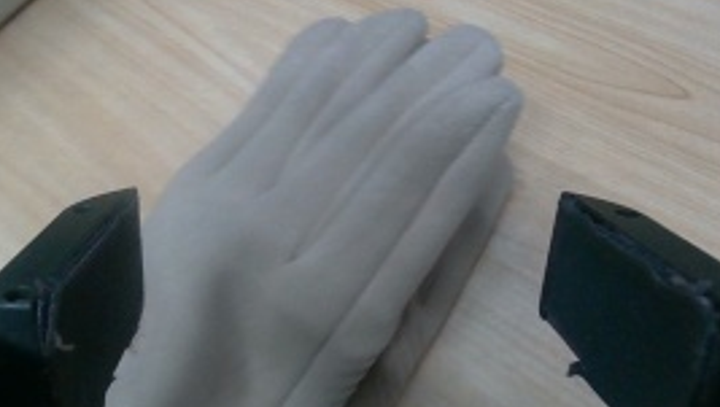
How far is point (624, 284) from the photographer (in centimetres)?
8.5

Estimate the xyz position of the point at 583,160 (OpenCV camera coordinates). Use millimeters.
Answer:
(70, -14, 196)

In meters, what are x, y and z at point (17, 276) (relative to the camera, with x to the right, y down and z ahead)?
(-0.042, 0.009, 0.067)

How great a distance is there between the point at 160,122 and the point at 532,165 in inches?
5.26

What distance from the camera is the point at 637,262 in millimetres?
82

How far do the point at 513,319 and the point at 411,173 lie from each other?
0.171ft

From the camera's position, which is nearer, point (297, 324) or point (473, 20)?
point (297, 324)

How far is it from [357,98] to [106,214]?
0.11 m

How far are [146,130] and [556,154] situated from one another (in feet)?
0.47

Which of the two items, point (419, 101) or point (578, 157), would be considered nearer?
point (419, 101)

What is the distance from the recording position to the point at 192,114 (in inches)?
8.55

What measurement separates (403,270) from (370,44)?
0.264 ft

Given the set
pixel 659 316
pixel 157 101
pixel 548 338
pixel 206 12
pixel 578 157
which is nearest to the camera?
pixel 659 316

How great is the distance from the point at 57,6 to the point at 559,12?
21.5cm

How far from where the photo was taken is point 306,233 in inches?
6.09

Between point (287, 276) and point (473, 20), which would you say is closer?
point (287, 276)

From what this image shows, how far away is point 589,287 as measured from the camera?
9.2 centimetres

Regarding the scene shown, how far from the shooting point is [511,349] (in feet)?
0.55

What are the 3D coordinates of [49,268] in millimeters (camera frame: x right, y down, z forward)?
(-38, 8, 69)

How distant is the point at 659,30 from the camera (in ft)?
0.72

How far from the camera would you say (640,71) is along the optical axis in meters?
0.21

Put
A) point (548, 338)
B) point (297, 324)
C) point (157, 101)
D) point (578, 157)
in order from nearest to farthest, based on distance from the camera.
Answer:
point (297, 324) < point (548, 338) < point (578, 157) < point (157, 101)

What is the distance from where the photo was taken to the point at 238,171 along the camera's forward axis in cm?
16.8
